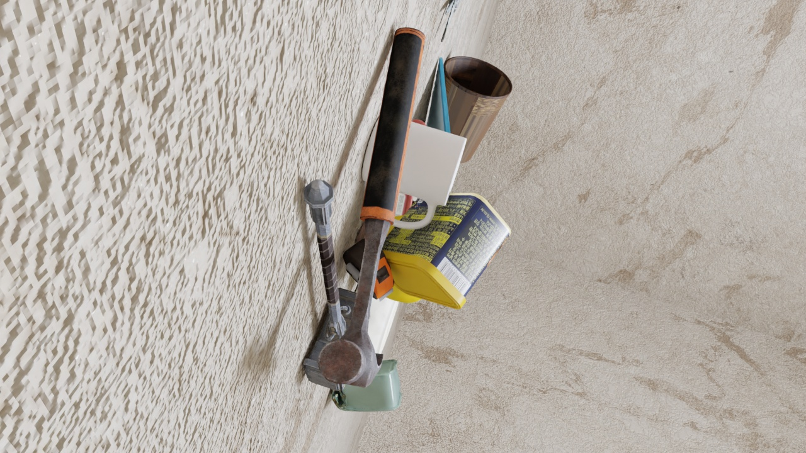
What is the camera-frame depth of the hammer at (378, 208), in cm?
49.8
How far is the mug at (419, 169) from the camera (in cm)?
60.6
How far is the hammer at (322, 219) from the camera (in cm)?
51.9
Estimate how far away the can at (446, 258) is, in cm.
64.9
